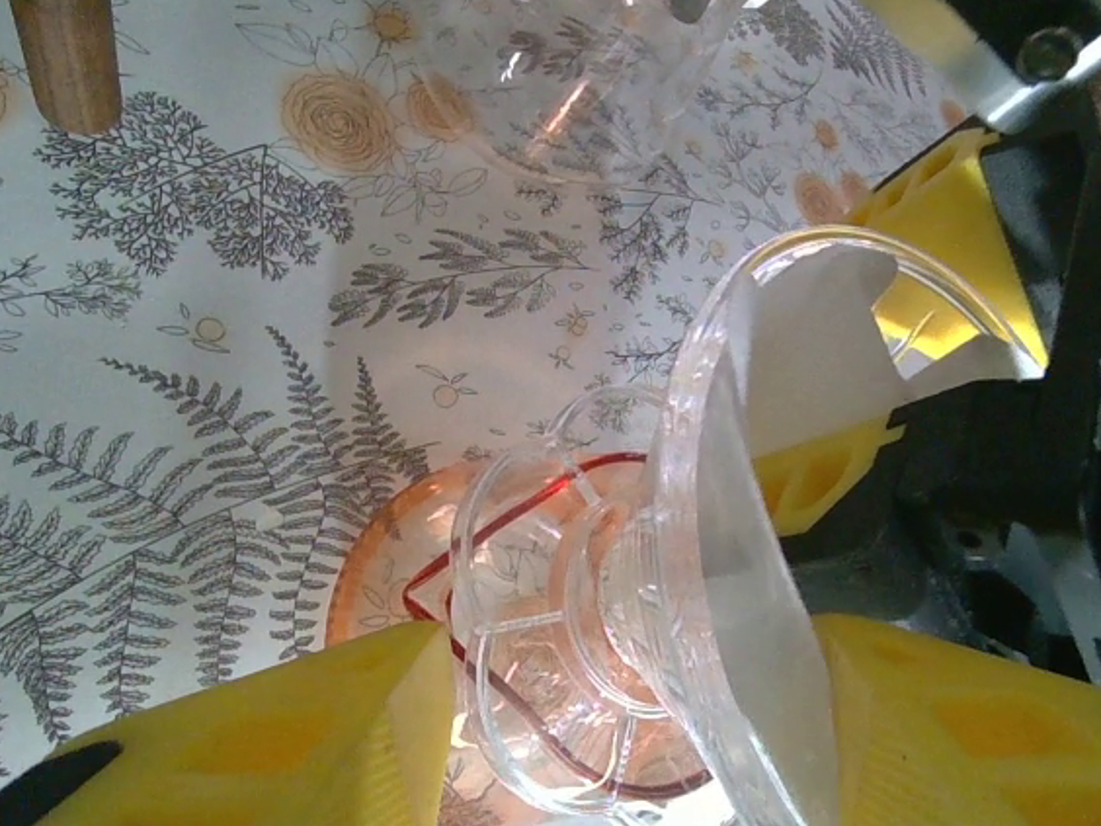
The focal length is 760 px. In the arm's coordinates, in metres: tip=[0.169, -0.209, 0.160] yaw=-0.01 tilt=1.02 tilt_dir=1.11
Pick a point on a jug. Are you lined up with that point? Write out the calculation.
Jug: pixel (574, 20)
Going straight down, the gripper lands at: (628, 652)
Gap right in the picture ≈ 0.073 m (measured parallel to the ground, though from here the point appears left of the landing spot)
Gap up in the picture ≈ 0.289 m
Picture right, in the arm's axes = (cos(yaw), sin(yaw)) = (cos(-0.01), sin(-0.01)) = (1.000, -0.010)
Picture up, in the arm's axes = (-sin(yaw), cos(yaw)) = (0.010, 1.000)
Move = gap right × picture right + gap up × picture up = 0.073 × (1.000, -0.010) + 0.289 × (0.010, 1.000) = (0.076, 0.288) m
Target = tip + move = (0.169, -0.209) + (0.076, 0.288) = (0.245, 0.079) m
Distance to move = √(0.076² + 0.288²) = 0.298 m
Lined up (within 0.02 m)? 0.298 ≥ 0.02, so no
